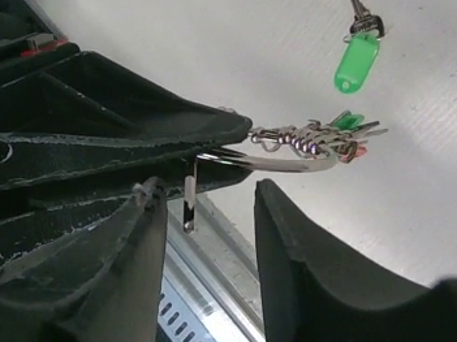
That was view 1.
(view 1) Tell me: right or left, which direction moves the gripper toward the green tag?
right

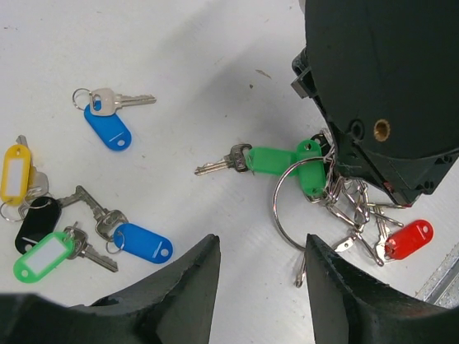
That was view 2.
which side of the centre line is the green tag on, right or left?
left

